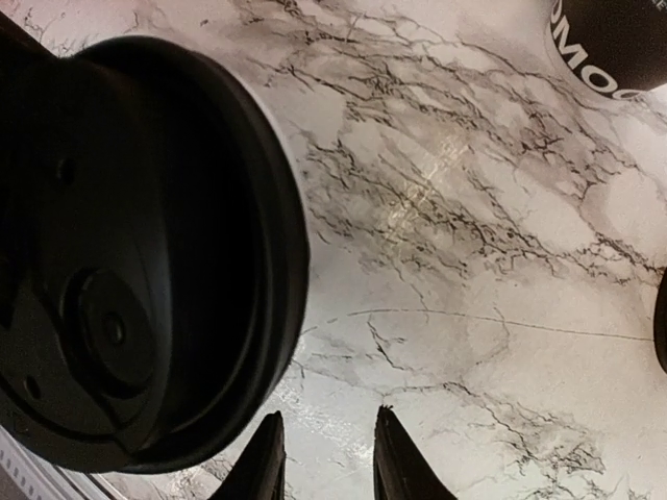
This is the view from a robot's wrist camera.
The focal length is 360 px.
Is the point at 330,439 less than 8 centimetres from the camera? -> Nope.
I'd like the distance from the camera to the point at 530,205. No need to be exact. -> 15 centimetres.
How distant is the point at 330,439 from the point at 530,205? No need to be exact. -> 15 centimetres.
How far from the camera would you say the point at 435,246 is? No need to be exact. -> 16 centimetres.
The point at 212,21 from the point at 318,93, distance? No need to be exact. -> 8 centimetres.
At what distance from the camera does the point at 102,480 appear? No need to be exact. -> 18 centimetres.
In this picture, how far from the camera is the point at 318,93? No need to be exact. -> 16 centimetres.
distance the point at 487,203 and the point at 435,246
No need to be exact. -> 3 centimetres.
